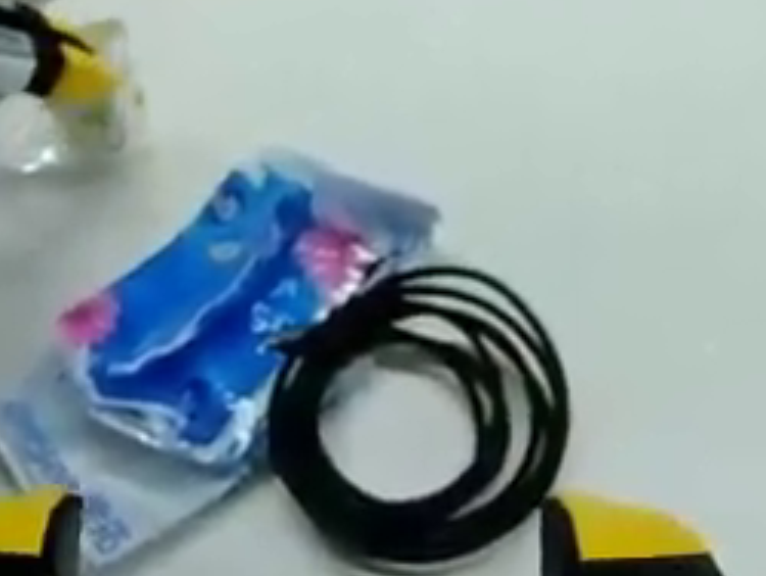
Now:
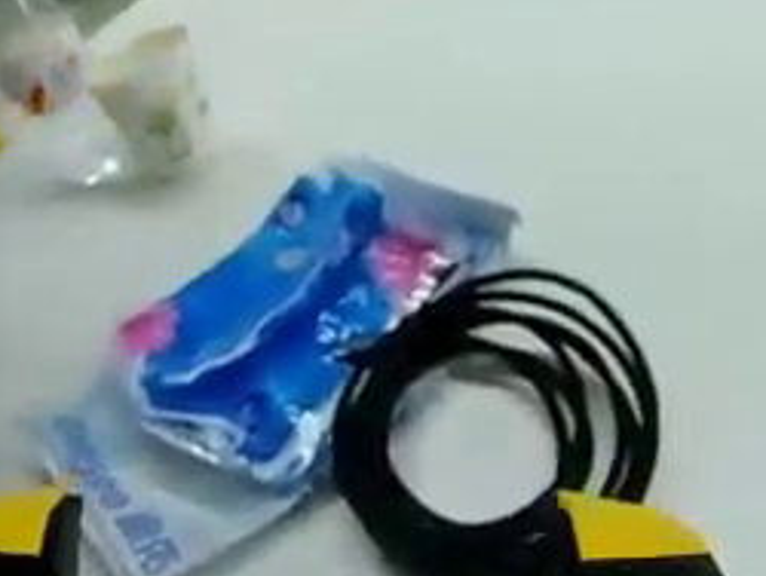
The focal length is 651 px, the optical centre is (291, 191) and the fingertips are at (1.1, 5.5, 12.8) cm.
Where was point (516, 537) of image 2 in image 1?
[439, 514]
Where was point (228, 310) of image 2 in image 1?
[167, 302]
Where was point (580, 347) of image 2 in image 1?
[496, 338]
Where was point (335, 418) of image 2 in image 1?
[270, 404]
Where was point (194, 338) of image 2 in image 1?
[134, 329]
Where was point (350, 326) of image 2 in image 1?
[282, 317]
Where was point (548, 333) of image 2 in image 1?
[466, 324]
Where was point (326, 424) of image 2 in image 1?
[261, 410]
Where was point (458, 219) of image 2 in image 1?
[382, 215]
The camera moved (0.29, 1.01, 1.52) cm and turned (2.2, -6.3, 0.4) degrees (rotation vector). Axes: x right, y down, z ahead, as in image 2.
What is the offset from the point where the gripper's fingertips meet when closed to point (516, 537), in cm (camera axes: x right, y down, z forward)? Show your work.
In image 1: (439, 514)
Lens distortion: too large to triangulate
Depth by eye ≈ 17.1 cm
Right of the camera ≈ 6.9 cm
Down from the camera ≈ 10.6 cm
Offset = (right, down, depth) - fingertips = (6.9, 10.6, 17.1) - (1.1, 5.5, 12.8) = (5.8, 5.1, 4.3) cm
Between the fingers? no
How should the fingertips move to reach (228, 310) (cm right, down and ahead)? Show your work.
In image 1: (167, 302)
Lens distortion: small
Without the rotation = (167, 302) rotated by (-2.2, 6.3, -0.4) degrees = (240, 327)
Disparity in y = 327 - 310 = 17 px
Pixels from centre = 327 - 191 = 136 px
Depth = (focal length * move down - pixels from centre * move ahead) / disparity = (651 * 1.01 - 136 * 1.52) / 17 = (657.51 - 206.72) / 17 = 450.79 / 17 = 26.5 cm
Right of the camera = (x - centre x) * depth / focal length = (228 - 291) * 26.5 / 651 = -2.6 cm
Down from the camera = (y - centre y) * depth / focal length = (310 - 191) * 26.5 / 651 = 4.8 cm
Offset = (right, down, depth) - fingertips = (-2.6, 4.8, 26.5) - (1.1, 5.5, 12.8) = (-3.7, -0.7, 13.7) cm
Between the fingers? no
